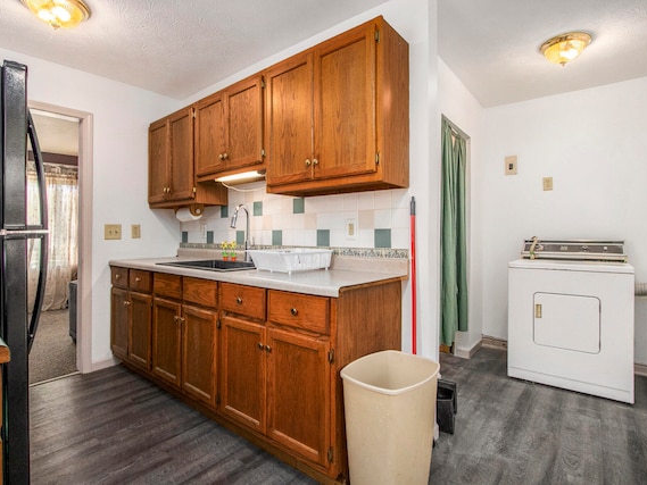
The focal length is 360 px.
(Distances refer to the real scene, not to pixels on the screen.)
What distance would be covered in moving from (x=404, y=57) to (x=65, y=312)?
5.49 metres

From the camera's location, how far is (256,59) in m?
2.69

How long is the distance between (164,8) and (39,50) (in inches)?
47.0

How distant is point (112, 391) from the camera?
2482mm

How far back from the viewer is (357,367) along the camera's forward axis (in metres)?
1.54

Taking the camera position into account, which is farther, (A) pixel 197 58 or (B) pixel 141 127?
(B) pixel 141 127

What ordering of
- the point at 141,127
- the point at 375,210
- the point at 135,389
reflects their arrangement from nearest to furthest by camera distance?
the point at 375,210
the point at 135,389
the point at 141,127

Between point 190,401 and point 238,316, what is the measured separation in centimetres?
83

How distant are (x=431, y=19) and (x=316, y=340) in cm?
178

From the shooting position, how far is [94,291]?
292 cm

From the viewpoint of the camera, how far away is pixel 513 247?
11.3 ft

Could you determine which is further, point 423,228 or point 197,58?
point 197,58

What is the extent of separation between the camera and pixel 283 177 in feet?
6.94

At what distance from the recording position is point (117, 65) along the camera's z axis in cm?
274

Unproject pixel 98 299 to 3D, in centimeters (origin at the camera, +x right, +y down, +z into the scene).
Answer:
(-186, 47, 294)

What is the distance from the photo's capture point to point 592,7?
1985mm

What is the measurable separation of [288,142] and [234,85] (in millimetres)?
727

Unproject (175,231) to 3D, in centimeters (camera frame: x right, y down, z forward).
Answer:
(-145, -11, 350)

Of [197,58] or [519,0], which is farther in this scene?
[197,58]

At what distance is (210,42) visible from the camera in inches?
95.0

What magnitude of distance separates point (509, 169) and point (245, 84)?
2.61 metres

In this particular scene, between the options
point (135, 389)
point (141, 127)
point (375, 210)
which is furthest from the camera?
point (141, 127)

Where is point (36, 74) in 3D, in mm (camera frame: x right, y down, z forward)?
(-2100, -1233, 2617)
